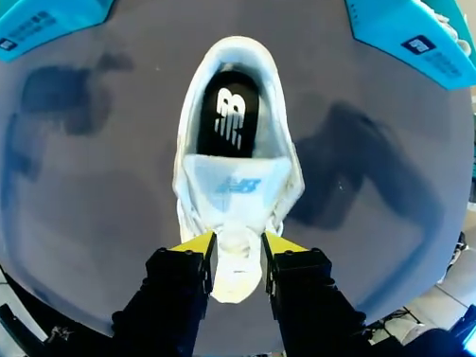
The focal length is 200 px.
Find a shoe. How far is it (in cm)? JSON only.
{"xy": [238, 172], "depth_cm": 11.9}
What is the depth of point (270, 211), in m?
0.13
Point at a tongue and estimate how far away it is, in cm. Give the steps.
Position in the image: (233, 190)
Endpoints: (191, 191), (279, 194)
Size in the image = sqrt((279 - 191)^2 + (194 - 191)^2) = 88 px
True size ≈ 5.8 cm
Depth = focal length * true size / size in the image = 200 * 5.8 / 88 = 13.2 cm
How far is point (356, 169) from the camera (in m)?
0.26
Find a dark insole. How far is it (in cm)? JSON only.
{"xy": [231, 98], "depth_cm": 19.3}
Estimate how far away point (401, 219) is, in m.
0.28
